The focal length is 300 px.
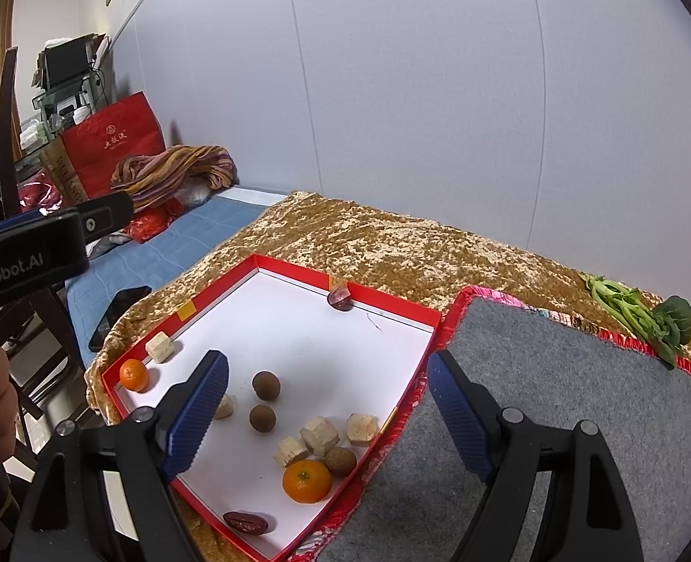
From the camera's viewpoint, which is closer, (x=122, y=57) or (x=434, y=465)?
(x=434, y=465)

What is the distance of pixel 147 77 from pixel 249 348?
1074 mm

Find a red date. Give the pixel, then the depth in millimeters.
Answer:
(247, 521), 146 millimeters

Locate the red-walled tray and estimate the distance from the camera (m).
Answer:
[431, 317], 0.293 m

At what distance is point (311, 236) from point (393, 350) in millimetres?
248

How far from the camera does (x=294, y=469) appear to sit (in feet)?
0.560

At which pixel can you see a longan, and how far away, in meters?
(340, 460), 0.181 meters

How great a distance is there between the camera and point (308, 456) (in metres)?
0.196

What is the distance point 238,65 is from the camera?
493 millimetres

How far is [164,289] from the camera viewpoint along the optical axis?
40.3 centimetres

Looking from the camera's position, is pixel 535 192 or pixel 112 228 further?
pixel 535 192

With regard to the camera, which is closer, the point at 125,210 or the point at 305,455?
the point at 125,210

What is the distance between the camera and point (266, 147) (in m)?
0.593

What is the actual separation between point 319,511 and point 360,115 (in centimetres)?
50.8

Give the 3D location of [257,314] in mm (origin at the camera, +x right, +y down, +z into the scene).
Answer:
(-103, 40, 339)

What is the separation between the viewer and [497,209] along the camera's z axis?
0.387 meters

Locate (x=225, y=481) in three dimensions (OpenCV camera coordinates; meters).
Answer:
(-0.092, 0.159, 0.182)

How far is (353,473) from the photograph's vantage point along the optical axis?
170 millimetres

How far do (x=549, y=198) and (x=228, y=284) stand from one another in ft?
1.489

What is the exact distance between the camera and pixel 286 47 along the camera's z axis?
413 millimetres
